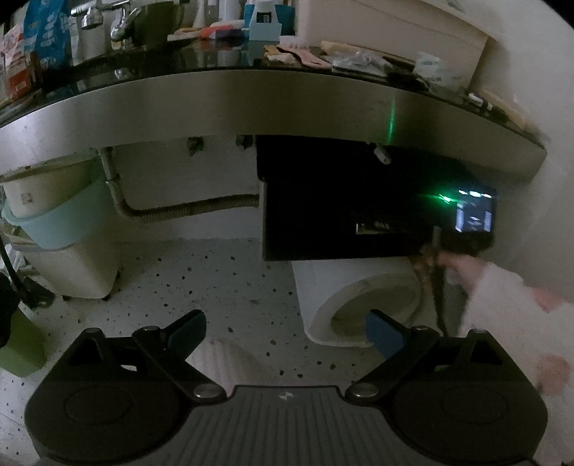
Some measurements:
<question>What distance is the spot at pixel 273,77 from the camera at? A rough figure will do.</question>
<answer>0.20 metres from the camera.</answer>
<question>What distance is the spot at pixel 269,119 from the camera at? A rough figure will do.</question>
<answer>0.23 metres from the camera.</answer>
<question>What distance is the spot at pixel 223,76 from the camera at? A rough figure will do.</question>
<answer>0.19 metres from the camera.</answer>
